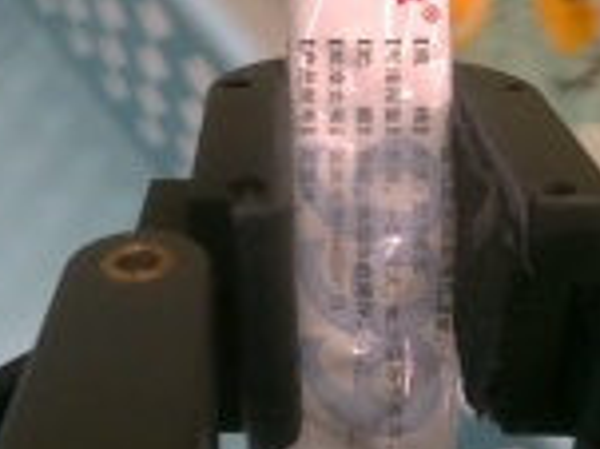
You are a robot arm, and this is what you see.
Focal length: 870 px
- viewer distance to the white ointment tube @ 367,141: 8.5 cm.
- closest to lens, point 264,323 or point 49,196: Point 264,323.
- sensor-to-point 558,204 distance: 7.6 cm.
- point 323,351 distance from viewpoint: 9.3 cm.
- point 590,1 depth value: 23.6 cm.
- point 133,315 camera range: 7.0 cm.
